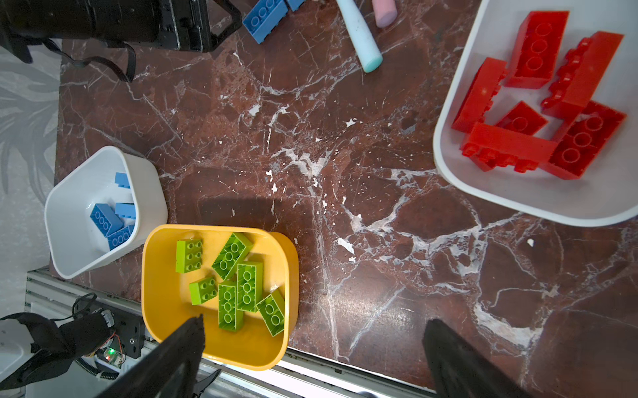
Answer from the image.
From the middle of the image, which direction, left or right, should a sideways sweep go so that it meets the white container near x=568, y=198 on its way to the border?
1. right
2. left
1.
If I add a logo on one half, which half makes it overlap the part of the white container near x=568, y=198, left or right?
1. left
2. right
2.
